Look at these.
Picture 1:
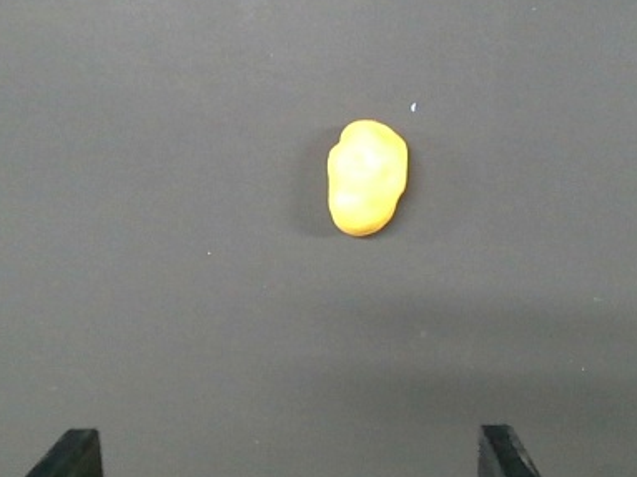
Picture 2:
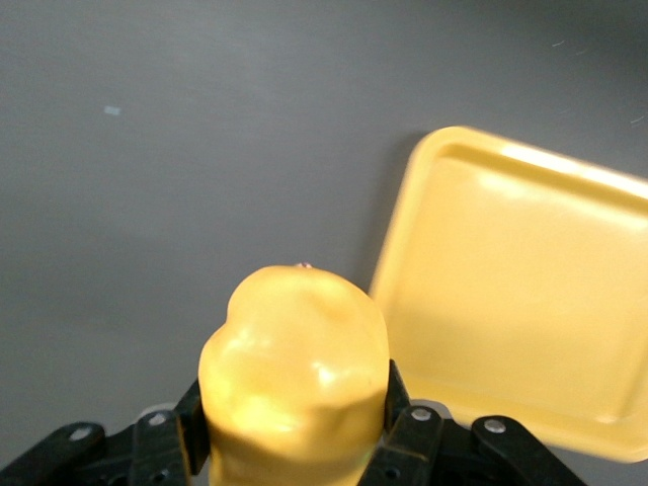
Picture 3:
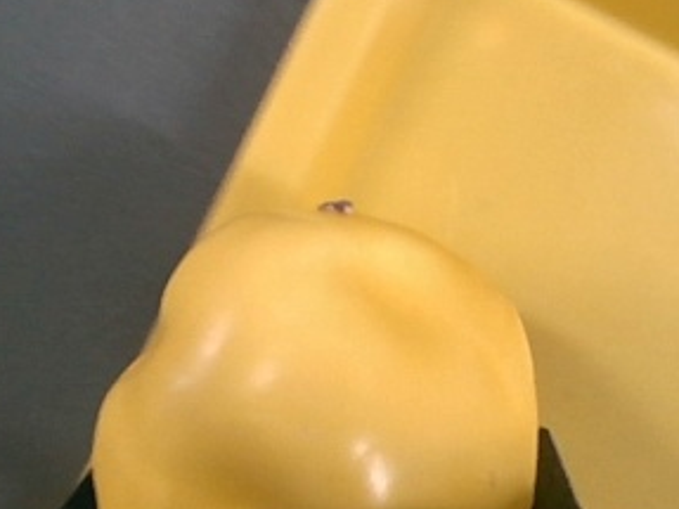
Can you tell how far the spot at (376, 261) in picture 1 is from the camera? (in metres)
0.57 meters from the camera.
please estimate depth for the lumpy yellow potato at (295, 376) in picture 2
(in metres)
About 0.12 meters from the camera.
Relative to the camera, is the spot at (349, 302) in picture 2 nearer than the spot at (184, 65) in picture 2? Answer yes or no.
yes
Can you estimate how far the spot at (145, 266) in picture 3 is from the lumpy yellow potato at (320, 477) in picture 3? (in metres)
Somewhere around 0.12 meters.
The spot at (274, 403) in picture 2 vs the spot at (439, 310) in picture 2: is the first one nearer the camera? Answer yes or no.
yes
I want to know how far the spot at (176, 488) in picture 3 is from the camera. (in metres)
Looks like 0.12 meters.
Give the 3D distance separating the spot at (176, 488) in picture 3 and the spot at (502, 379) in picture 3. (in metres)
Somewhere around 0.05 meters.
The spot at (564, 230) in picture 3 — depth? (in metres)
Depth: 0.22 meters.
